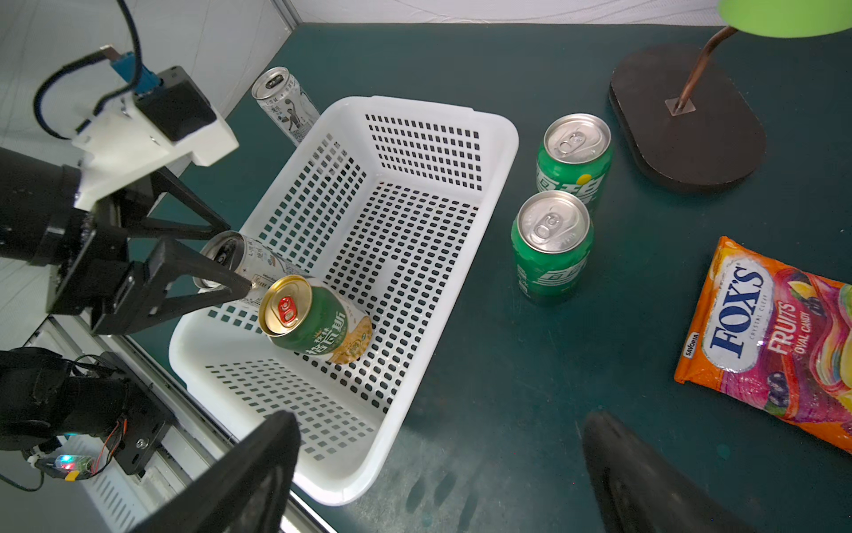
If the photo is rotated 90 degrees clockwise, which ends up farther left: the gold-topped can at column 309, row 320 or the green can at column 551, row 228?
the gold-topped can
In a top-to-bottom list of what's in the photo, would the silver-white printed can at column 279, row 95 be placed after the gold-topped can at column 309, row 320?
no
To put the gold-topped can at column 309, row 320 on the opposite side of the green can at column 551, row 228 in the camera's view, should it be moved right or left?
right
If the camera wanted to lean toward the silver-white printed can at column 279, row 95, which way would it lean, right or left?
left
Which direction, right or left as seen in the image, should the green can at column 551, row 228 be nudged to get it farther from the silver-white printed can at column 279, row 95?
right
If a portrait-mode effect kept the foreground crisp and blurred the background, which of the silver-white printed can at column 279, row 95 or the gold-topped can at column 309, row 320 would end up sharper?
the gold-topped can
